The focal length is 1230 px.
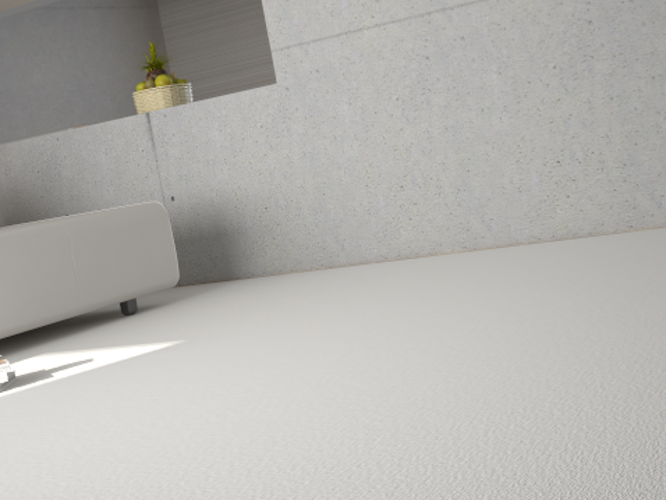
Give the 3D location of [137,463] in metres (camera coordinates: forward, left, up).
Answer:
(2.93, 0.45, -0.48)

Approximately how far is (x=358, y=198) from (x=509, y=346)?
3010 millimetres

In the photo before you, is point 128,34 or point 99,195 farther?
point 128,34

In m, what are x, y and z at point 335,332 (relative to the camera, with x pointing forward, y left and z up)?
(4.30, -0.01, -0.28)

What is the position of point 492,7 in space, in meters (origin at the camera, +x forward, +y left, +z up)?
(5.74, -0.76, 1.15)

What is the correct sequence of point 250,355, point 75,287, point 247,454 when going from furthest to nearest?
point 75,287 → point 250,355 → point 247,454

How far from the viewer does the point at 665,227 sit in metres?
5.43

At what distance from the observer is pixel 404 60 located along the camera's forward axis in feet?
19.9

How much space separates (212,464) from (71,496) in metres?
0.30

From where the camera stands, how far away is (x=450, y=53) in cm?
591

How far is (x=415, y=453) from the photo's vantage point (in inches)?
98.8

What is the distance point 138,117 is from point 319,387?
4061mm

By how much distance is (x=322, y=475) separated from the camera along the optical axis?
8.16ft

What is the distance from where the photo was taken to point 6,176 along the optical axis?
25.7 ft

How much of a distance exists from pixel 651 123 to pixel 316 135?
1.83 metres

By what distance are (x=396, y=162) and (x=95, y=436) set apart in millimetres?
3154

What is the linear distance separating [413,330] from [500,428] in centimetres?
145

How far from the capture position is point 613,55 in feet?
17.9

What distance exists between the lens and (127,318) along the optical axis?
238 inches

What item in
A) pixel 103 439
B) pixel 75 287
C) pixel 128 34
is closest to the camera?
pixel 103 439

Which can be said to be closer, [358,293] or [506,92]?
[358,293]

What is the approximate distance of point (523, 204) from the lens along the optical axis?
19.2 ft

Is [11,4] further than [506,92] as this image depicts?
Yes
